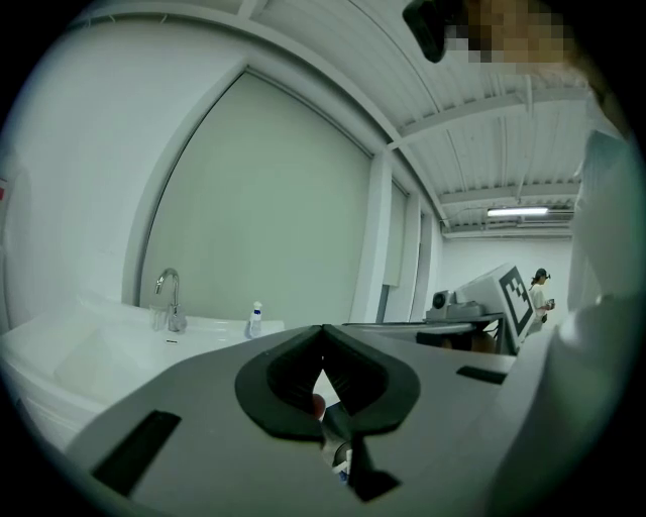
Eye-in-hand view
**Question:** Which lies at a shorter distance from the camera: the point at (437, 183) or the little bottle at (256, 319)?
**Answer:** little bottle at (256, 319)

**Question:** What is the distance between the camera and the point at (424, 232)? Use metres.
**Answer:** 2.56

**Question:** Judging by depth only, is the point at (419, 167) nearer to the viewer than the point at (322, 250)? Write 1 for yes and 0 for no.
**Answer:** 0

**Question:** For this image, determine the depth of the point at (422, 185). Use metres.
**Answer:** 2.10

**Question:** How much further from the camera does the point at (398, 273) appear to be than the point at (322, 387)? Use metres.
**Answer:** 1.56

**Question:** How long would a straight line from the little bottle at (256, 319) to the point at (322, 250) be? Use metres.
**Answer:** 0.67

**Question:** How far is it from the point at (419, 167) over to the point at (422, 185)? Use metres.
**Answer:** 0.59

